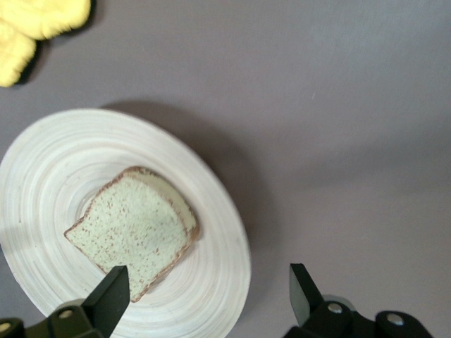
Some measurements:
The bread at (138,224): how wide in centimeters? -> 10.8 cm
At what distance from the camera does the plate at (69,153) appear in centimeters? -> 28.2 cm
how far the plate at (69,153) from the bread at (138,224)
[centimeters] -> 10.4 cm
